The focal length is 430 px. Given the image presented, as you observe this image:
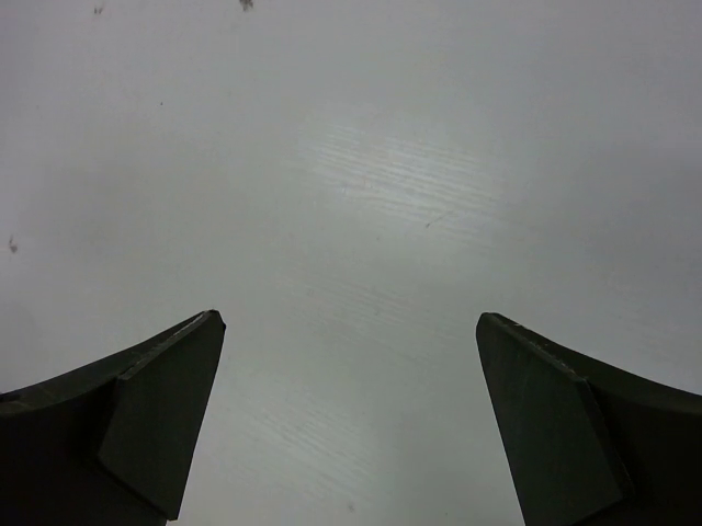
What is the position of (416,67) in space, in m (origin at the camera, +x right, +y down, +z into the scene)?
(0.051, -0.142, 0.316)

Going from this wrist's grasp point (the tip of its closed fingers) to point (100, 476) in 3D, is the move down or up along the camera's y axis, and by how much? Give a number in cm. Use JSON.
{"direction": "down", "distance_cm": 1.9}

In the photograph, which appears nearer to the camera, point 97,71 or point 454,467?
point 454,467

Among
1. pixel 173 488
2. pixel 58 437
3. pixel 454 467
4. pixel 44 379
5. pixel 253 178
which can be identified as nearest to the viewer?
pixel 58 437

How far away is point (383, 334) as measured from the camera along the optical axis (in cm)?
29.4

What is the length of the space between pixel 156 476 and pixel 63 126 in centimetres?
48.3

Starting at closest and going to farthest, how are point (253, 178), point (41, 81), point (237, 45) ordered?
point (253, 178)
point (237, 45)
point (41, 81)

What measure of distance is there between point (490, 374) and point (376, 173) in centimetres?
20.7

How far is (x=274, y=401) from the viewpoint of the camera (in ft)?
1.037

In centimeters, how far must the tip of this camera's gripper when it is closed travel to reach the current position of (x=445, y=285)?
15.0

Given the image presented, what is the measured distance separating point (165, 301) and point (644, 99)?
377mm

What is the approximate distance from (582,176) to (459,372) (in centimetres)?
14.3

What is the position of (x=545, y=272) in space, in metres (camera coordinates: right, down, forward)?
(0.121, 0.007, 0.263)

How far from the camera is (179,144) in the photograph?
0.391 meters

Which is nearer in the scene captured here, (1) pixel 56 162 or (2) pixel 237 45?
(2) pixel 237 45

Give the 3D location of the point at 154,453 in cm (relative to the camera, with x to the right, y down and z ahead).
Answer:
(-4.5, 4.5, 10.0)

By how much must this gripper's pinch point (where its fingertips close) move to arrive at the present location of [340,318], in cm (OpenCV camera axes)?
(-0.5, 2.0, 15.8)

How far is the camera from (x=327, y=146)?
1.092 ft

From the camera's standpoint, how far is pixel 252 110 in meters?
0.365

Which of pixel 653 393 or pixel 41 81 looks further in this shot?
pixel 41 81

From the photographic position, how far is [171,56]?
1.356 ft

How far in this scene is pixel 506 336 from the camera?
12.1cm

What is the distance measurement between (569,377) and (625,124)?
9.37 inches

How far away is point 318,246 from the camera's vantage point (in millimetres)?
323

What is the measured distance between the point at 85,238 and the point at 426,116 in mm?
341

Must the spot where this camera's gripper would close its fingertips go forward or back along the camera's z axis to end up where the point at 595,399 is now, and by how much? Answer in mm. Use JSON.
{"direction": "back", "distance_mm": 72}

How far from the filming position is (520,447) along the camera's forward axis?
0.111 metres
